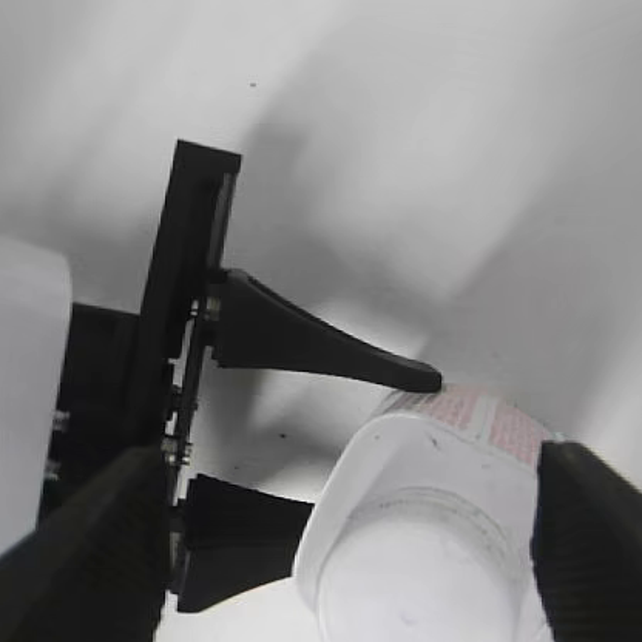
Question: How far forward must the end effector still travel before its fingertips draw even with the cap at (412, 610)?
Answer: 8 mm

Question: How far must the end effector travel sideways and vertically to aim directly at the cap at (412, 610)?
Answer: 11 mm to the right, 30 mm down

